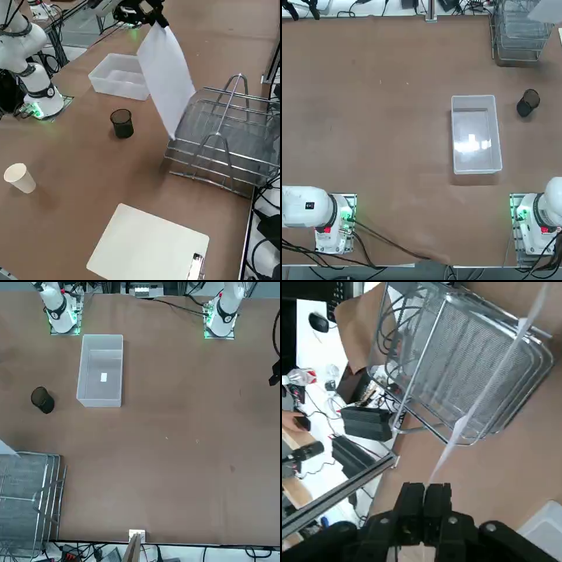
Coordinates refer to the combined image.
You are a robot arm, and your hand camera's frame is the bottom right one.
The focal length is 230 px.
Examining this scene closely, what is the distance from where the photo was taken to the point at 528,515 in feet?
2.195

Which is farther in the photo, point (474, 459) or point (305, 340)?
point (305, 340)

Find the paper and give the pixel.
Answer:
(478, 402)

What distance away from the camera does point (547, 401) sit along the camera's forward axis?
53.6cm

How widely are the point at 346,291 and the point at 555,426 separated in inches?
31.24

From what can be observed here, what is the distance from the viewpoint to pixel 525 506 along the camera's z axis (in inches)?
26.27

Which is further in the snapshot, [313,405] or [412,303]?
[313,405]

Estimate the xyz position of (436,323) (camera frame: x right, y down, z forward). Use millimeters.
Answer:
(25, -162, 371)

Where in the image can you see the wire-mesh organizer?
(457, 358)

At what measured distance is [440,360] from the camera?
0.514m

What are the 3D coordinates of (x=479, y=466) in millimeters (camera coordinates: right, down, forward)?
(190, 146, 723)

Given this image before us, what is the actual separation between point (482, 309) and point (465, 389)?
170 millimetres

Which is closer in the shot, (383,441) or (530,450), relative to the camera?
(530,450)

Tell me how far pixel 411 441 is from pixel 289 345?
1.184 metres

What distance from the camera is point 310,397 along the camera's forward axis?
1.235 metres

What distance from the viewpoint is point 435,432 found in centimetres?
53.6

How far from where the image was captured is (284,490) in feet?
5.885

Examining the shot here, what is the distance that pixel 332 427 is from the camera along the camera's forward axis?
47.59 inches

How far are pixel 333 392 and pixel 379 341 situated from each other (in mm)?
508
